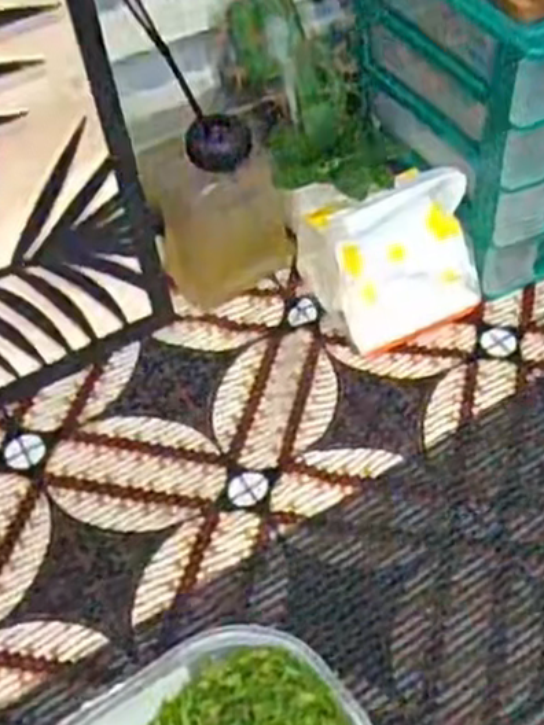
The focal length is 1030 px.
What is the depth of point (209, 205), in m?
0.70
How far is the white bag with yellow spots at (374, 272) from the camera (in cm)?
74.5
